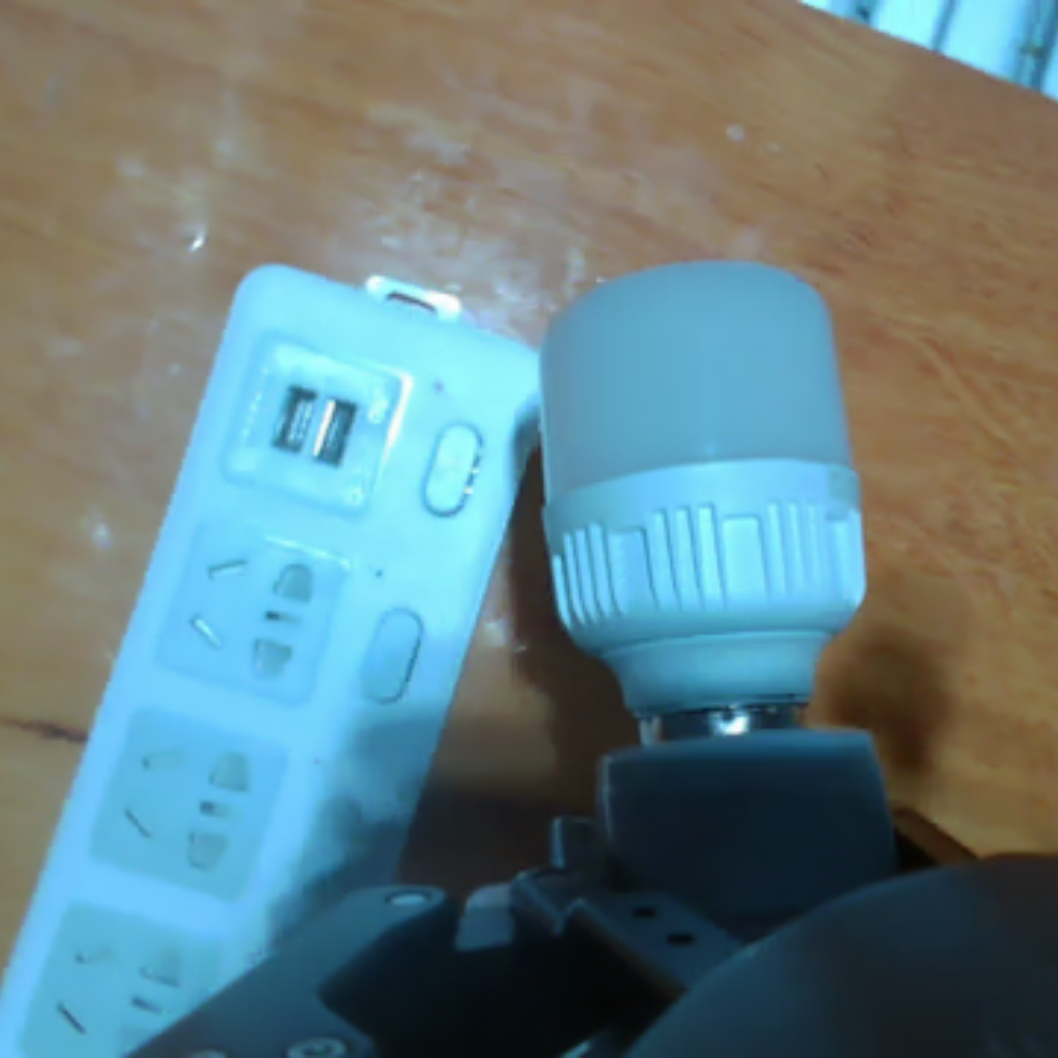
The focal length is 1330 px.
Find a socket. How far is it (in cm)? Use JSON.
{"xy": [186, 809], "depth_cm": 27.6}
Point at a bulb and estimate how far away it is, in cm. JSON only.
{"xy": [703, 518], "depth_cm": 16.6}
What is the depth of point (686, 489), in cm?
16.7
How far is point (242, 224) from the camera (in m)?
0.310
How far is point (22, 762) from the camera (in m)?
0.304
